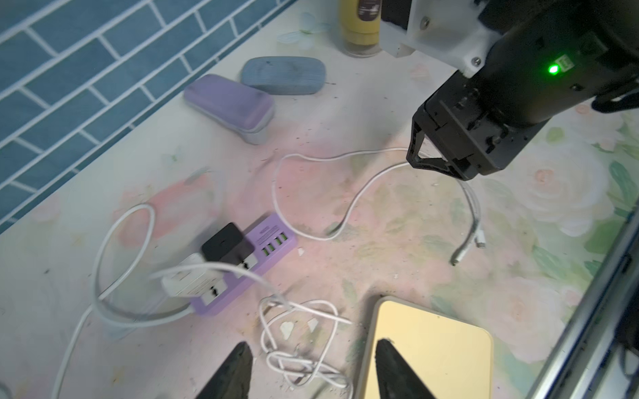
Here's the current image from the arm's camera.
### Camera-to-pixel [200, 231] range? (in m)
The camera's distance to pixel [200, 231] comes out to 0.345 m.

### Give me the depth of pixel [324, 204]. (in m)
Relative to the camera, pixel [324, 204] sits at a depth of 0.352 m.

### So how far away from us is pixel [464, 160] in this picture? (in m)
From the lens, pixel [464, 160] is about 0.172 m away.

